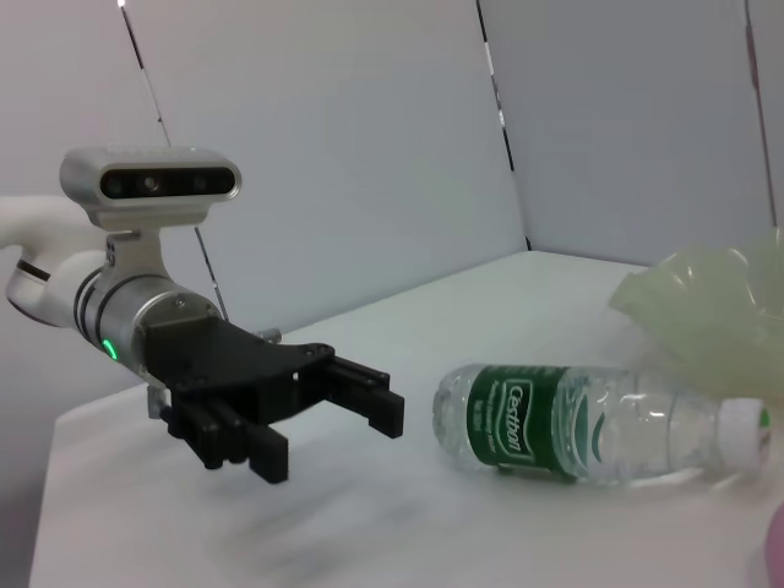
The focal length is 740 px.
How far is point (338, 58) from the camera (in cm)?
85.4
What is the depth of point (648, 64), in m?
0.675
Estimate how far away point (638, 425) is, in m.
0.374
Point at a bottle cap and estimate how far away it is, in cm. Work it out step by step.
Pixel: (744, 419)
Endpoints: (744, 398), (744, 471)
Size in pixels = 471 − 398 = 73 px
True size ≈ 3.4 cm
Depth = focal length × true size / size in pixels = 740 × 3.4 / 73 = 34.5 cm
